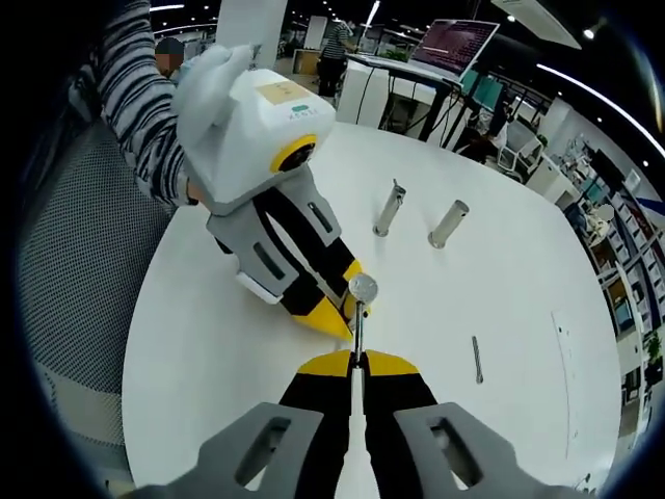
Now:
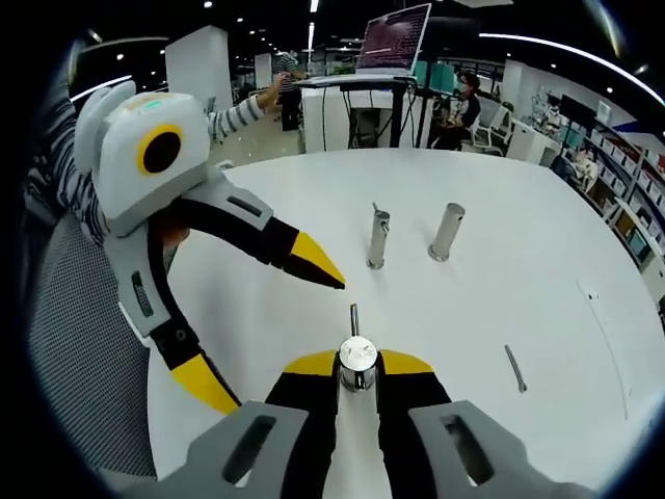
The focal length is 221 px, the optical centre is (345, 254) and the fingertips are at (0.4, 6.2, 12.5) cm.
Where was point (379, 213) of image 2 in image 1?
[397, 188]
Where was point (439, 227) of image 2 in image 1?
[443, 218]
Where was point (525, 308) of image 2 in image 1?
[498, 313]
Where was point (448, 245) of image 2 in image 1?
[446, 236]
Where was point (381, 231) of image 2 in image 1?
[395, 203]
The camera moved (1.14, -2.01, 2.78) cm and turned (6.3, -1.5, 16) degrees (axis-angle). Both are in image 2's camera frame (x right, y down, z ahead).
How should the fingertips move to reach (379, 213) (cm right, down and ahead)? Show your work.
Same point in image 1: (397, 188)
Lens distortion: too large to triangulate
Estimated depth ≈ 18.3 cm
Right of the camera = (x − centre x) × depth / focal length = (379 − 345) × 18.3 / 221 = 2.8 cm
Down from the camera = (y − centre y) × depth / focal length = (213 − 254) × 18.3 / 221 = -3.4 cm
Offset = (right, down, depth) − fingertips = (2.8, -3.4, 18.3) − (0.4, 6.2, 12.5) = (2.4, -9.6, 5.8) cm
Would the fingertips close on that exact spot? no
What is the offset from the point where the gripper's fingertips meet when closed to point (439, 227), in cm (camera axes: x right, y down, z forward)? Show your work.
Same point in image 1: (443, 218)
Lens distortion: too large to triangulate
Estimated depth ≈ 21.5 cm
Right of the camera ≈ 9.9 cm
Down from the camera ≈ -2.8 cm
Offset = (right, down, depth) − fingertips = (9.9, -2.8, 21.5) − (0.4, 6.2, 12.5) = (9.5, -9.0, 9.0) cm
Would the fingertips close on that exact spot? no
